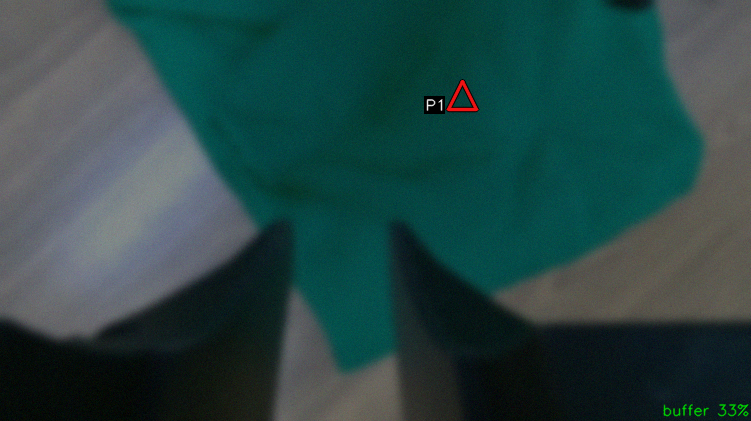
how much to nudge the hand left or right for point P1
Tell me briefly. About 5.3 centimeters right.
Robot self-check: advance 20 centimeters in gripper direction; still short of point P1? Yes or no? No
